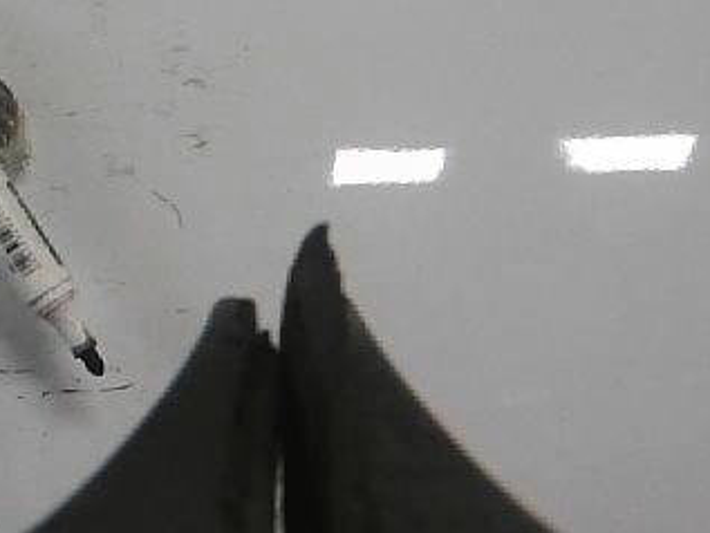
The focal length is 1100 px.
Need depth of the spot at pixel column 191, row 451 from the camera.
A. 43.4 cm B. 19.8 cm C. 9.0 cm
C
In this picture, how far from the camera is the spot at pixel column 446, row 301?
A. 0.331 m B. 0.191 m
A
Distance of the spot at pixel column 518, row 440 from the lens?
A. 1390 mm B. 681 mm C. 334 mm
C
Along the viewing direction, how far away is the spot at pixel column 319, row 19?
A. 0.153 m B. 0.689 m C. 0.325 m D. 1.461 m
C
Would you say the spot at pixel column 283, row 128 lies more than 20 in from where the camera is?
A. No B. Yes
A
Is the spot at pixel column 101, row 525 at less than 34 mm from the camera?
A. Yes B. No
B
